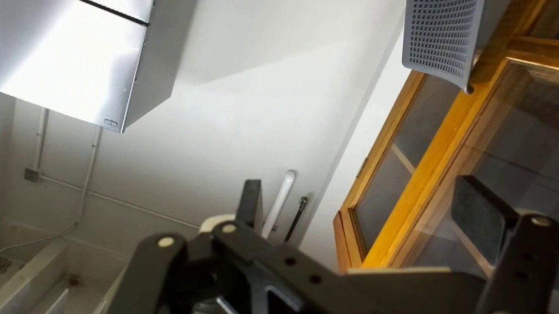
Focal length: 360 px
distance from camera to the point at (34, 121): 9.6 ft
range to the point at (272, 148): 9.1 ft
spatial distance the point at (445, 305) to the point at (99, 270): 12.8 ft
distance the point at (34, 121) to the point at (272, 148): 6.3 ft
